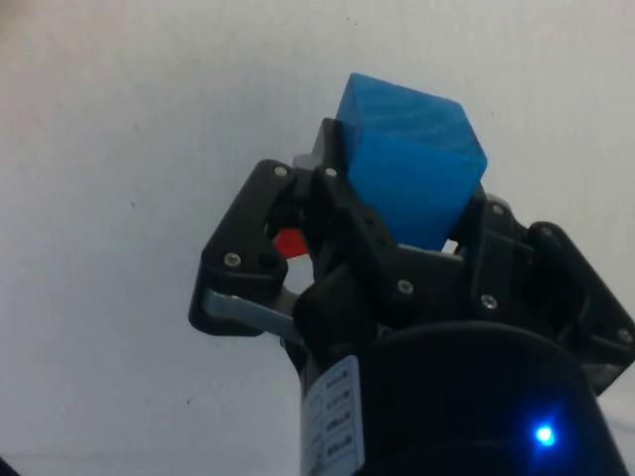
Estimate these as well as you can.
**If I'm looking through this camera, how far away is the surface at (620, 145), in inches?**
19.9 in

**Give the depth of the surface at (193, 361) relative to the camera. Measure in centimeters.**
61.3 cm

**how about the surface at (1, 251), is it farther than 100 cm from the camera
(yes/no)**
no

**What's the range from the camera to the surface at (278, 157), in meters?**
0.487 m

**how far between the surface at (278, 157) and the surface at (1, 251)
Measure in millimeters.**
252 mm

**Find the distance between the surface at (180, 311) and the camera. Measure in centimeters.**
57.5 cm

